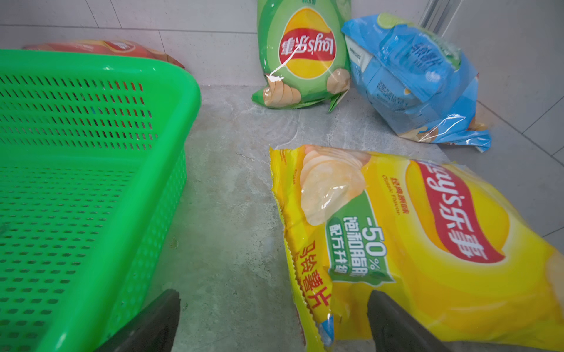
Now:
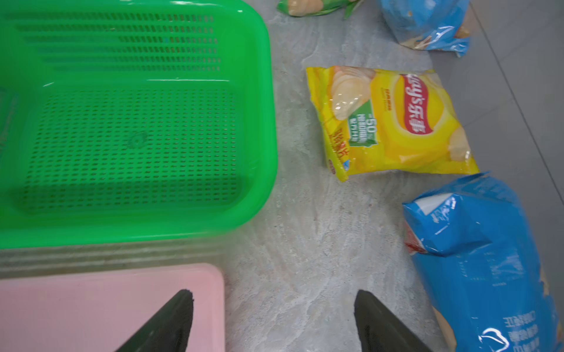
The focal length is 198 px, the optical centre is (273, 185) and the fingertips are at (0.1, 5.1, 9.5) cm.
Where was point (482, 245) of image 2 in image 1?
out of view
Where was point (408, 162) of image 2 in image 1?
[474, 326]
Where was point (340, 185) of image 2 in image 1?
out of view
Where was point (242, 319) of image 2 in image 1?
out of view
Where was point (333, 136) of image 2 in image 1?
[301, 257]
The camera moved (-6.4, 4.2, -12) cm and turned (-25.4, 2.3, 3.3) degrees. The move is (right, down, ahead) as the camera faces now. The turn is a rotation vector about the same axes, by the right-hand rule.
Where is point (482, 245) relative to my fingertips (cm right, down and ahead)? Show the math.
In image 1: out of view, so can't triangulate
Depth by eye ≈ 19.3 cm
Right of the camera ≈ 20.5 cm
Down from the camera ≈ 5.4 cm
From the fingertips = (right, down, depth) - fingertips = (20.5, 5.4, 19.3) - (0.1, 5.1, 9.5) = (20.4, 0.3, 9.8) cm
Between the fingers? no
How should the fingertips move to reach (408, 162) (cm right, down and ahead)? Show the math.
In image 1: (474, 326)
Lens distortion: small, but non-square pixels can throw off triangulation
Depth by eye ≈ 25.5 cm
Right of the camera ≈ 17.5 cm
Down from the camera ≈ -2.8 cm
From the fingertips = (right, down, depth) - fingertips = (17.5, -2.8, 25.5) - (0.1, 5.1, 9.5) = (17.4, -7.9, 16.0) cm
Between the fingers? no
